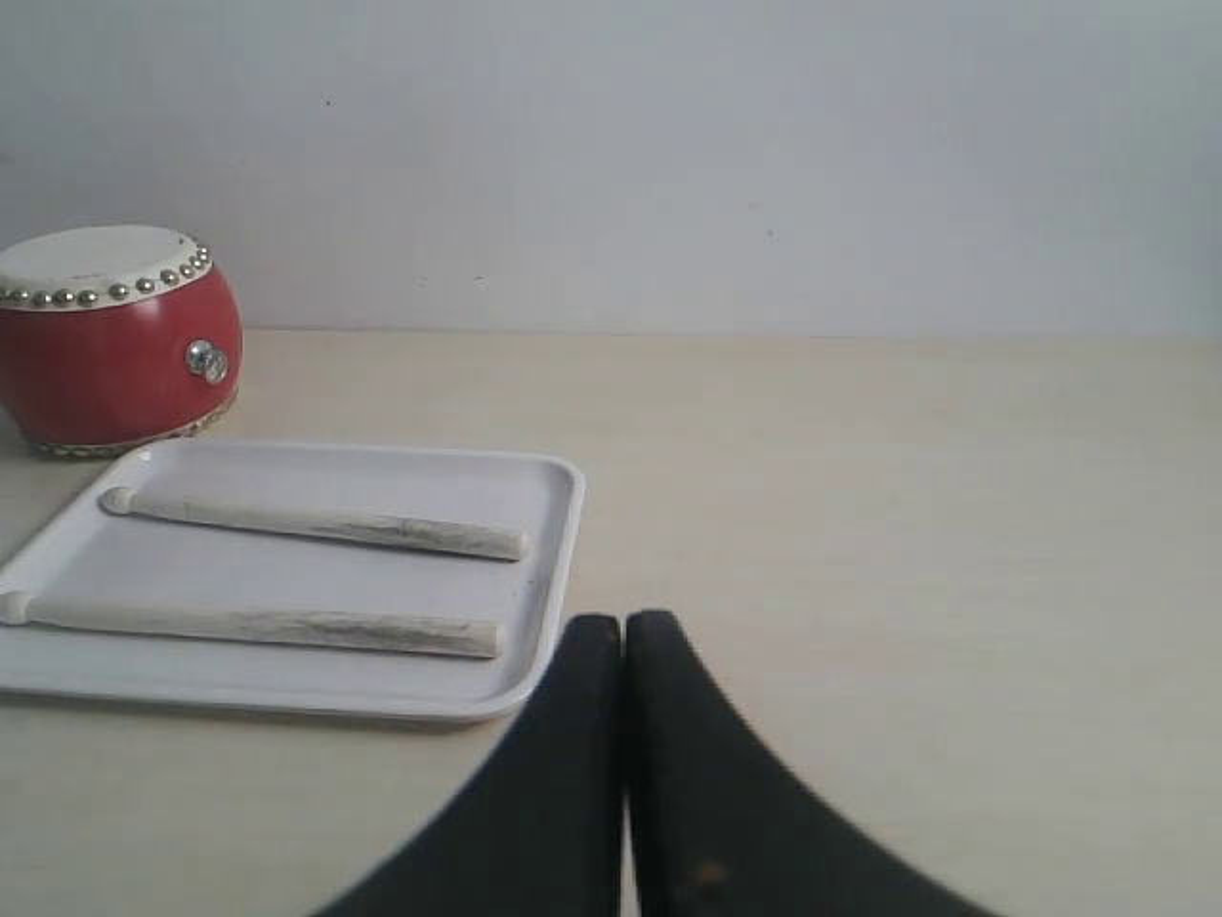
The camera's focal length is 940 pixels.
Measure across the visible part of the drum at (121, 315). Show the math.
Actual size ≈ 13.7 cm
Edges: (121, 226), (121, 451)
Apparent size = 451 - 226 = 225 px
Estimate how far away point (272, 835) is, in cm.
32.6
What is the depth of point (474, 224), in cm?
66.6
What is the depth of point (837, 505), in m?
0.504
